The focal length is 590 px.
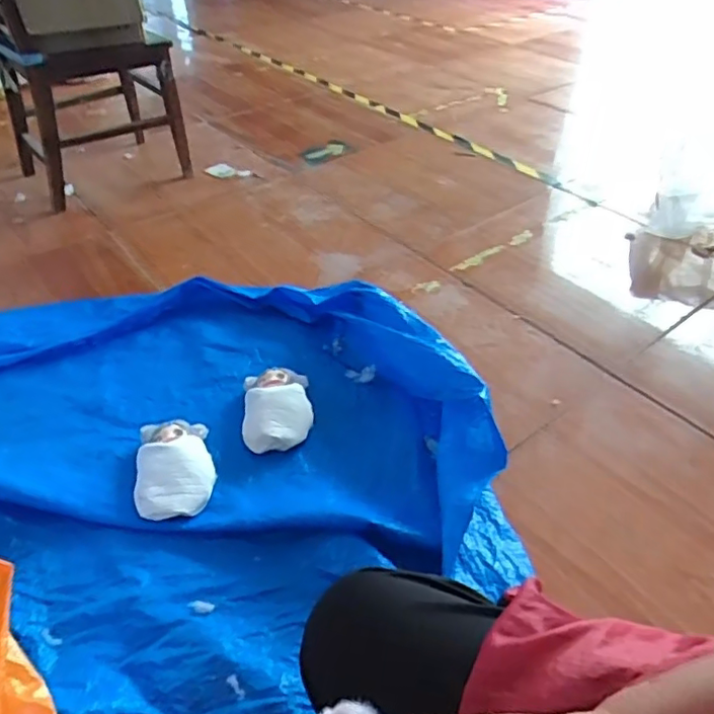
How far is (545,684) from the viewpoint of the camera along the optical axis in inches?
16.80

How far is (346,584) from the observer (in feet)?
1.75

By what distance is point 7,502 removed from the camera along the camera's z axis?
0.93m

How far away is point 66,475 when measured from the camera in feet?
3.19

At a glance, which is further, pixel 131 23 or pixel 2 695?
pixel 131 23

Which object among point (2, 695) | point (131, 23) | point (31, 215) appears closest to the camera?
point (2, 695)

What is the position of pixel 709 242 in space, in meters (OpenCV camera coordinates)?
(0.936, -0.305, 1.541)

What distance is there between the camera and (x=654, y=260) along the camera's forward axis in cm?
156.6

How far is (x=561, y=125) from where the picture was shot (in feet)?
7.37

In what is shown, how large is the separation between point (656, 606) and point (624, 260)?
38.37 inches

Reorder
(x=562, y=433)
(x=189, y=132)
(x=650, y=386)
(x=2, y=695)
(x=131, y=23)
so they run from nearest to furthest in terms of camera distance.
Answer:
(x=2, y=695) → (x=562, y=433) → (x=650, y=386) → (x=131, y=23) → (x=189, y=132)

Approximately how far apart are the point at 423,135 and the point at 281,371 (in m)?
1.28

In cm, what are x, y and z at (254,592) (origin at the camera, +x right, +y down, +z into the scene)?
(-14.6, 33.6, 86.2)

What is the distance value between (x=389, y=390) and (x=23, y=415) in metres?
0.67

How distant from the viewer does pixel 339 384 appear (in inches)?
46.17

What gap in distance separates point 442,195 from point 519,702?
147.7 cm

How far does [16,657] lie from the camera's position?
0.61m

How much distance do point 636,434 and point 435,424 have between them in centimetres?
36.6

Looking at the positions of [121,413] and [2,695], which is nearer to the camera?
[2,695]

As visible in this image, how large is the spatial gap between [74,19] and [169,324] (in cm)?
73.5

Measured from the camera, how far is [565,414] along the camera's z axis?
1113 millimetres

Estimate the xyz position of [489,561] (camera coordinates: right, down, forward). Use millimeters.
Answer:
(184, 282, 829)

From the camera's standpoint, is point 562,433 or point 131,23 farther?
point 131,23
